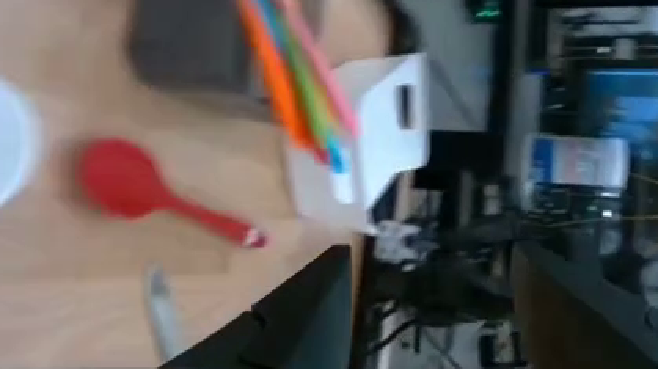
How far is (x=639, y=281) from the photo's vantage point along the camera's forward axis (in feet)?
1.384

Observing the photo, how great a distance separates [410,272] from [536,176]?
0.568m

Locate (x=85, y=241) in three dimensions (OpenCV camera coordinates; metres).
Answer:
(-0.133, 0.031, 0.295)

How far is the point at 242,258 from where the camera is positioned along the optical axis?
0.433 metres

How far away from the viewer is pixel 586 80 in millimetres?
941

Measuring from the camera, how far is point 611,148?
3.352ft

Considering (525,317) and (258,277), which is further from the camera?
(258,277)

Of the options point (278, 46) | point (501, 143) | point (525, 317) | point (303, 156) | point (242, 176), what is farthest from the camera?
point (501, 143)

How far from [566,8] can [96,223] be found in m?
1.006

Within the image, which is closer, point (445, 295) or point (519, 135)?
point (445, 295)

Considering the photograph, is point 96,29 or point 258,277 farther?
point 258,277

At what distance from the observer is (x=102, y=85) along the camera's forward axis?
29.5 centimetres

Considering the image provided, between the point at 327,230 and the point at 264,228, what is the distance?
0.127 meters

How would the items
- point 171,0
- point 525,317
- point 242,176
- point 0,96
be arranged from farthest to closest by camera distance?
point 242,176, point 171,0, point 0,96, point 525,317

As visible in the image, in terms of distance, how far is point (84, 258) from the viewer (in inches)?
11.61

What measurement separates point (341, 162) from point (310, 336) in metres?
0.276

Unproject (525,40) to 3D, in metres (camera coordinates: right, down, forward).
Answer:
(0.402, -0.296, 1.000)

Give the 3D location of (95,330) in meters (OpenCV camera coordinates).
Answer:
(-0.133, 0.083, 0.306)

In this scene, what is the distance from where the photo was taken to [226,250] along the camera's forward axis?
16.21 inches

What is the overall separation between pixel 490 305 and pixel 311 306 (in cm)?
42.4

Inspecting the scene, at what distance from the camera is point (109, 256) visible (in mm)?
310

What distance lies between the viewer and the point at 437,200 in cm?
101.8

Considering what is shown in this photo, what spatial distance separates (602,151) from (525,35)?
299mm
